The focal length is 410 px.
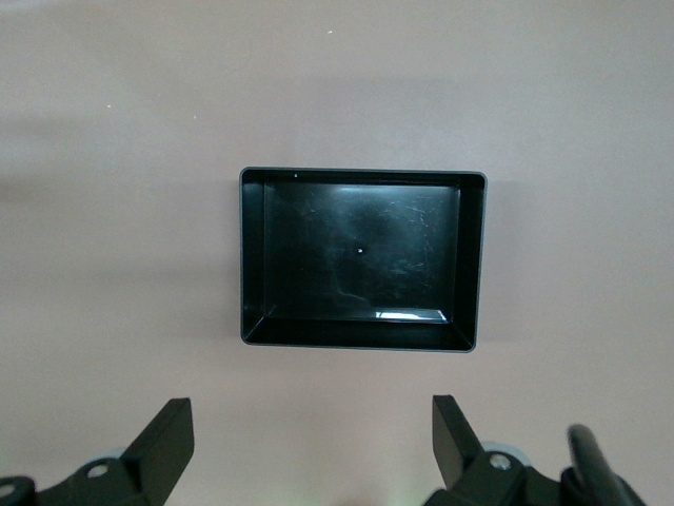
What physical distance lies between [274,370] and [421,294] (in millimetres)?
274

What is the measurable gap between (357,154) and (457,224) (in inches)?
7.37

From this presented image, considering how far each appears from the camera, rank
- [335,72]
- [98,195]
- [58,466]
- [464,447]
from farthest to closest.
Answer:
[58,466] → [98,195] → [335,72] → [464,447]

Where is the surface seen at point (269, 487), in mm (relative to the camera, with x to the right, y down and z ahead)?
(-123, 407, 707)

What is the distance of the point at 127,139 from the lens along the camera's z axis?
638 mm

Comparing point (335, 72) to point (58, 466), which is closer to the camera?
point (335, 72)

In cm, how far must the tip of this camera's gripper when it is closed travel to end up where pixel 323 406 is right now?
55.3

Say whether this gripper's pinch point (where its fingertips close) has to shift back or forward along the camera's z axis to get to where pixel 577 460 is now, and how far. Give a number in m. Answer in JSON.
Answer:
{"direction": "back", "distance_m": 0.051}

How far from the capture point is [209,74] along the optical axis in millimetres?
618

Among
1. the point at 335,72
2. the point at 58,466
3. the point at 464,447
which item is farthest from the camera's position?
the point at 58,466

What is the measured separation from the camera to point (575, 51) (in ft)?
1.915

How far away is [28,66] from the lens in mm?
632

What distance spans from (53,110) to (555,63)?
2.528 feet

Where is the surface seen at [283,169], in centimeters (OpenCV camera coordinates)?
(-7.1, -10.9, 52.2)

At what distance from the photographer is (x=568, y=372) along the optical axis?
64.9cm

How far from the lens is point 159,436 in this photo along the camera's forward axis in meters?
0.121

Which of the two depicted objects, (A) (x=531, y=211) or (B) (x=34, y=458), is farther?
(B) (x=34, y=458)

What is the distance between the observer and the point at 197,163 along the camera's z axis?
2.094 ft

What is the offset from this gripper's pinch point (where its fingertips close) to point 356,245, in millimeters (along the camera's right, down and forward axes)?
(37, -75, 479)

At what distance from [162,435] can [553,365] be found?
669 mm

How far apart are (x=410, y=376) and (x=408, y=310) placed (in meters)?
0.112

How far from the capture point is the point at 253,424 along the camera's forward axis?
2.272ft

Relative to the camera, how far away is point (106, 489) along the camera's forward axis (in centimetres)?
9.6

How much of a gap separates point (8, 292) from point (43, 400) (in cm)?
19.7

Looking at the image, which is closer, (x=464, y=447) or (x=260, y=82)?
(x=464, y=447)

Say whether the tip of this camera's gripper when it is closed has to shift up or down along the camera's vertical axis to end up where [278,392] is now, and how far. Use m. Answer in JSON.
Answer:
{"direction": "down", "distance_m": 0.172}

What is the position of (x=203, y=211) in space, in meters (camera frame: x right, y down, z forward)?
(-0.217, -0.069, 0.649)
